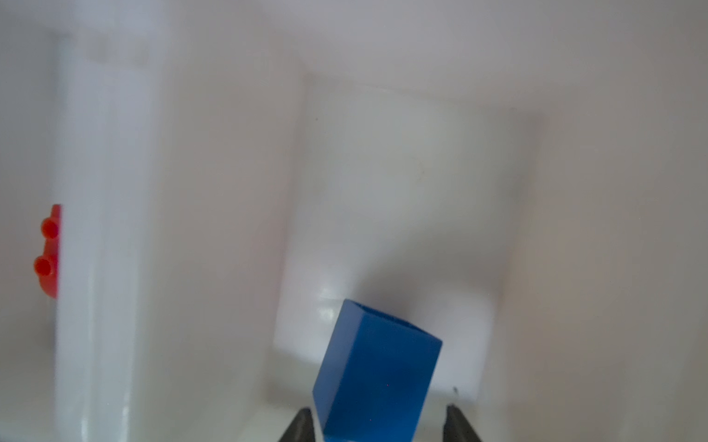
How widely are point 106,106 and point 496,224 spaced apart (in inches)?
5.32

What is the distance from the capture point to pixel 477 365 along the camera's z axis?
0.449 feet

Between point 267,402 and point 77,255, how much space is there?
11.0cm

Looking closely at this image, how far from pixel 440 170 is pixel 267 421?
13.7 cm

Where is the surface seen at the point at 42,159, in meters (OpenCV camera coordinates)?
(-0.157, -0.029, 0.174)

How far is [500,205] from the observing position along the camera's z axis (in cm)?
13.2

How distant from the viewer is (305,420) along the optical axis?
0.280 feet

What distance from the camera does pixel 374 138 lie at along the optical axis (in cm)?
14.2

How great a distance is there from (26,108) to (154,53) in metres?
0.139

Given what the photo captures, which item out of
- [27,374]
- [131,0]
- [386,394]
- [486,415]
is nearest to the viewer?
[131,0]

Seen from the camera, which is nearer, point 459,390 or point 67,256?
point 67,256

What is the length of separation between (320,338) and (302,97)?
4.09 inches

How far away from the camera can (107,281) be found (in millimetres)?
84

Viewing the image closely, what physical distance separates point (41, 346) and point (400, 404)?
7.81 inches

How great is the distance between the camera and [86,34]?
0.082 m

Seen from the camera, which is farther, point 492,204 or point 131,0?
point 492,204

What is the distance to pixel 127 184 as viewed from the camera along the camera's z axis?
0.082 metres

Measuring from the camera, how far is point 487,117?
0.132m

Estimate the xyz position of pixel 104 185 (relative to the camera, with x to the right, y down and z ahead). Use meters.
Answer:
(-0.061, -0.008, 0.083)

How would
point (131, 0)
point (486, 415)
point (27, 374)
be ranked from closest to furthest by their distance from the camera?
point (131, 0)
point (486, 415)
point (27, 374)

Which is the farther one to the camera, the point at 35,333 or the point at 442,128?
the point at 35,333

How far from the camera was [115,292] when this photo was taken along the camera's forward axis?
3.30 inches

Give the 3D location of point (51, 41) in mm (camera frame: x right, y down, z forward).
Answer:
(-147, -81, 171)
